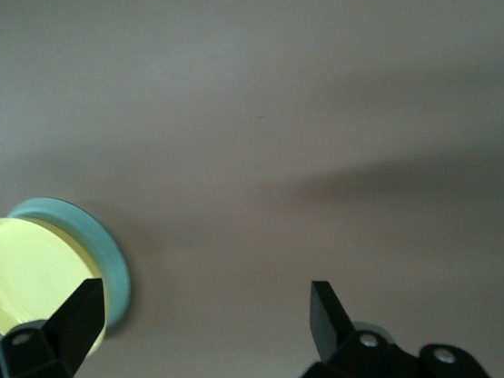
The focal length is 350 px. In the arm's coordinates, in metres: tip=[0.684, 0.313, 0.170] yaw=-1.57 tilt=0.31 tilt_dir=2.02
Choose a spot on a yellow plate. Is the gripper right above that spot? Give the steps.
Yellow plate: at (25, 264)
Where the gripper would land: (272, 182)
Offset right in the picture ~ -0.289 m
Offset up in the picture ~ -0.118 m
Picture right, in the arm's axes = (cos(yaw), sin(yaw)) = (cos(-1.57), sin(-1.57)) = (0.001, -1.000)
Picture up, in the arm's axes = (-sin(yaw), cos(yaw)) = (1.000, 0.001)
Move = offset right * picture right + offset up * picture up = -0.289 * (0.001, -1.000) + (-0.118) * (1.000, 0.001) = (-0.118, 0.289) m
New position = tip + move = (0.684, 0.313) + (-0.118, 0.289) = (0.566, 0.602) m
Length of the move = sqrt((-0.118)**2 + 0.289**2) = 0.312 m
Lined up (within 0.02 m)? 0.312 >= 0.02, so no
